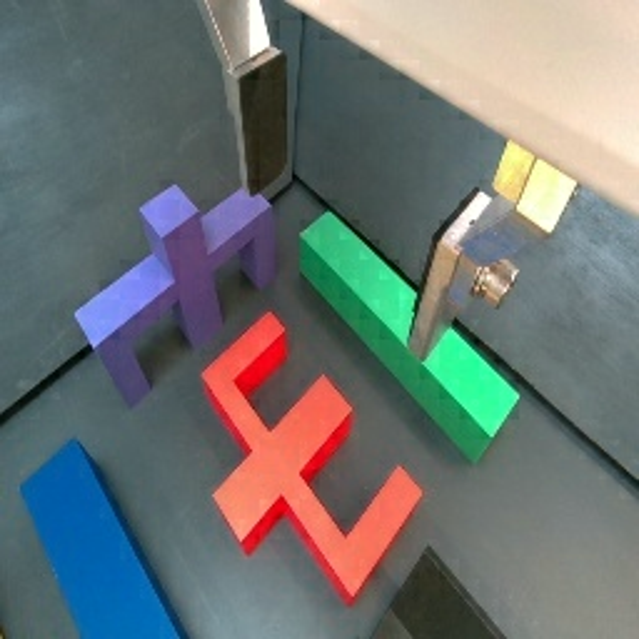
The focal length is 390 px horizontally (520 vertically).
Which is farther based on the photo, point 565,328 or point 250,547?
point 565,328

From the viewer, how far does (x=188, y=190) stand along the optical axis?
374mm

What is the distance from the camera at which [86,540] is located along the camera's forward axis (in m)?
0.233

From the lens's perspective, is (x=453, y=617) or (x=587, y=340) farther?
(x=587, y=340)

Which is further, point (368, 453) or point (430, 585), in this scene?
point (368, 453)

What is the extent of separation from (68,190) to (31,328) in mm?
88

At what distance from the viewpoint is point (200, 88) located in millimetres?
371

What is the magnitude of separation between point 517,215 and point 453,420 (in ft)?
0.703

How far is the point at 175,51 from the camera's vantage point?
356 millimetres

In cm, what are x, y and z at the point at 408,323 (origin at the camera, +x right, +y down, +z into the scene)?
(7.6, 0.1, 30.8)

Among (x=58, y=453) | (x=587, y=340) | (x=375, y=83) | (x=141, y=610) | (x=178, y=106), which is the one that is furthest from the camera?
(x=375, y=83)

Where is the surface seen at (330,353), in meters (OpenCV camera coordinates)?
(0.016, 0.020, 0.339)

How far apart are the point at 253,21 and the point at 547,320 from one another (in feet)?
0.916

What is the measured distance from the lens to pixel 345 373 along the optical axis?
12.97 inches

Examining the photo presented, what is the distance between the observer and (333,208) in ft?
1.380

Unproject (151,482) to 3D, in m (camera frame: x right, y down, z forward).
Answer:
(-0.118, 0.089, 0.286)

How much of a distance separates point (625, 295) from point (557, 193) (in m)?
0.261

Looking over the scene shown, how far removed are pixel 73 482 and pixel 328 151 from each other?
1.052 feet

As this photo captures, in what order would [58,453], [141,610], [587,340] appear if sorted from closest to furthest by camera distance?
[141,610]
[58,453]
[587,340]

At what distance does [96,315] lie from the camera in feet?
0.885

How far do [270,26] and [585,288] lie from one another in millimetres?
348

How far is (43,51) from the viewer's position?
304mm

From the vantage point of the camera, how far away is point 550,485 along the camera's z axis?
0.286m
